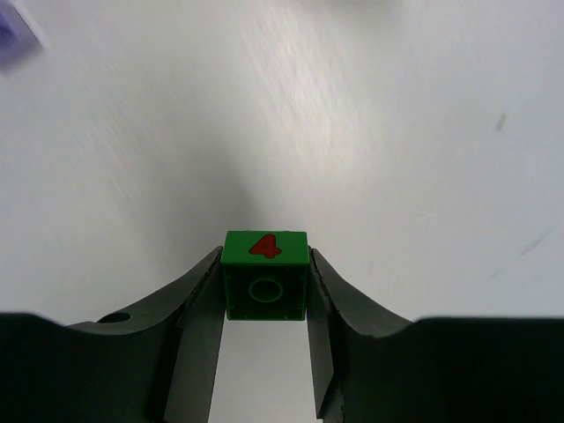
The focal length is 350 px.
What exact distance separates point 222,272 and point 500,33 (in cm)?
25.9

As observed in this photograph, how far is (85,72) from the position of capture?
0.773ft

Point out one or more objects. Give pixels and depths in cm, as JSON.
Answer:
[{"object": "green lego", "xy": [265, 278], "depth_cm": 12.1}]

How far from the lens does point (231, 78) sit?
9.49 inches

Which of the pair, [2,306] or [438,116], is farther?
[2,306]

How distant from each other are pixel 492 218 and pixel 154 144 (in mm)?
270

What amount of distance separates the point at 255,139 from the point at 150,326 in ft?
0.665

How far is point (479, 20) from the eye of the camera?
23.8 centimetres

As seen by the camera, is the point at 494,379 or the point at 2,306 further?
the point at 2,306

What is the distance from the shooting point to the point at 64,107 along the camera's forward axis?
0.241m

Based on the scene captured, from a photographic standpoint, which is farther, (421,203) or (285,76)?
(421,203)

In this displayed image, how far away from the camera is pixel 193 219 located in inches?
10.50

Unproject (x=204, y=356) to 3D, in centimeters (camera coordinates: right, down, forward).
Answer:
(-2.2, 4.1, 10.0)

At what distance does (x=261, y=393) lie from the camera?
31.2 centimetres

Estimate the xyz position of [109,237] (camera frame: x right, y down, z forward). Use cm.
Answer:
(-13.4, 1.6, 26.7)

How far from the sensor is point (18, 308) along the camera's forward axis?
0.918 ft

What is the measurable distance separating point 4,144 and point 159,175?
0.111 meters

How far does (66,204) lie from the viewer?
0.850 ft
